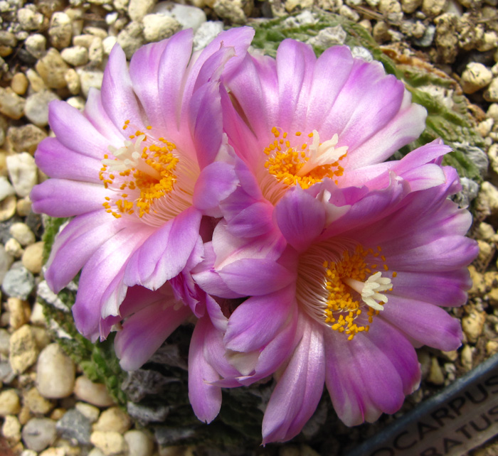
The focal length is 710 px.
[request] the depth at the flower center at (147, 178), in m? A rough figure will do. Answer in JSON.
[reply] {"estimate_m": 0.12}
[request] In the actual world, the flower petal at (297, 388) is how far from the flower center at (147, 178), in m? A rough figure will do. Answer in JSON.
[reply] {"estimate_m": 0.04}
